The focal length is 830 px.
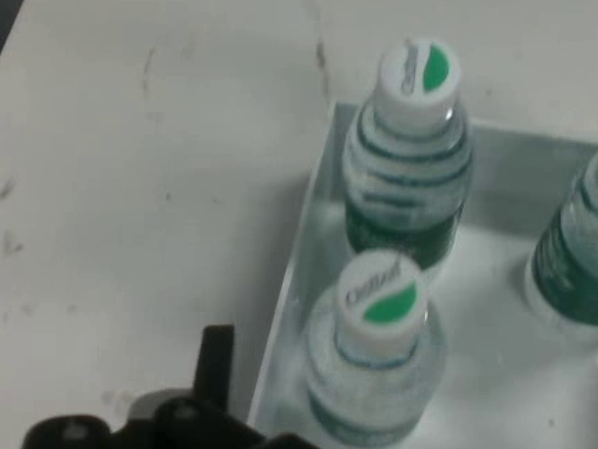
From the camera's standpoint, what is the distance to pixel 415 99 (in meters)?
0.32

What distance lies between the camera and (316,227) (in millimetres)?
486

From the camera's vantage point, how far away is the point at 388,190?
37.6cm

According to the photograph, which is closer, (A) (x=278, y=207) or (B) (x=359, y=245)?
(B) (x=359, y=245)

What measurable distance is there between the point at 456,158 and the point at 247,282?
179 millimetres

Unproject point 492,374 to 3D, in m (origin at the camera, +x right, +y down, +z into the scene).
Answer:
(0.105, 0.082, 0.464)

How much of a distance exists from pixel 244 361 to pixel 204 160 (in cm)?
13.4

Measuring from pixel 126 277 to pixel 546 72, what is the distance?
0.29m

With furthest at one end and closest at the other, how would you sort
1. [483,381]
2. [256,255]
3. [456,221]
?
[256,255] → [483,381] → [456,221]

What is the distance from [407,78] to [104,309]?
258 millimetres

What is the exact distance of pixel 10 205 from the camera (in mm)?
530

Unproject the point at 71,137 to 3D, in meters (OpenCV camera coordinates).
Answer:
(-0.150, -0.057, 0.546)

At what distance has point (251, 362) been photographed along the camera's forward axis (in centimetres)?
47.8

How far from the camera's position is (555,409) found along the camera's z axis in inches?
17.91

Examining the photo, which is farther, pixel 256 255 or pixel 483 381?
pixel 256 255

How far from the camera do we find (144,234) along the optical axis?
51.4cm

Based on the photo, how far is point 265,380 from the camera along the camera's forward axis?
1.305 feet
